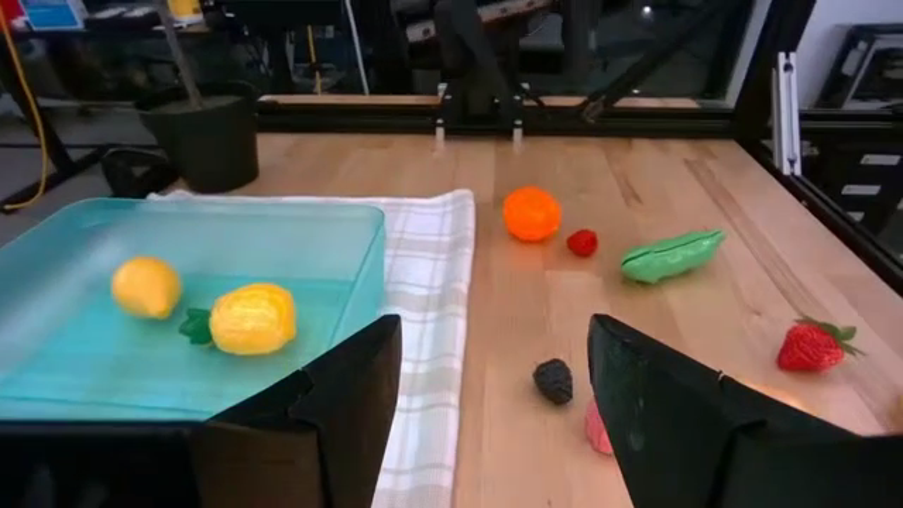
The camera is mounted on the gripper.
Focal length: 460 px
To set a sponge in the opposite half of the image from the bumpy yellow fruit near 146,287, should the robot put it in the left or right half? Right.
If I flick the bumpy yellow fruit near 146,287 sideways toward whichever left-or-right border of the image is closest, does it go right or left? Left.
